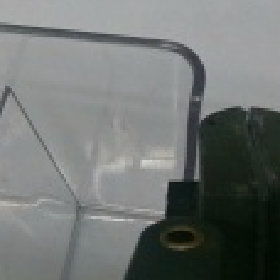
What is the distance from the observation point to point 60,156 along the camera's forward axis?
7.99 inches

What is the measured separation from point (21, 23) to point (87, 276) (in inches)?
4.44

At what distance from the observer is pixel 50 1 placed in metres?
0.237

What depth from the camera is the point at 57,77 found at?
0.217m

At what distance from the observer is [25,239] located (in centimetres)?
19.0

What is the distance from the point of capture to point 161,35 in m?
0.222

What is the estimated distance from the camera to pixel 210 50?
0.709 ft

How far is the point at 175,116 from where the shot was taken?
20.3 centimetres

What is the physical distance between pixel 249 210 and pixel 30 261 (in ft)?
0.411

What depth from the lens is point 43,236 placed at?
0.190m

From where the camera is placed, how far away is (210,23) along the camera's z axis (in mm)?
222

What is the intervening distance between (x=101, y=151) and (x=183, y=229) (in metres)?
0.130

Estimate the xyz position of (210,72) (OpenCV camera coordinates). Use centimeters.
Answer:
(2.8, -2.7, 21.2)

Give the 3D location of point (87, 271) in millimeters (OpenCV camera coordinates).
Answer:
(-17, 44, 183)

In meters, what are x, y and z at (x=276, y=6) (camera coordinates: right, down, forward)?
(0.059, -0.057, 0.222)
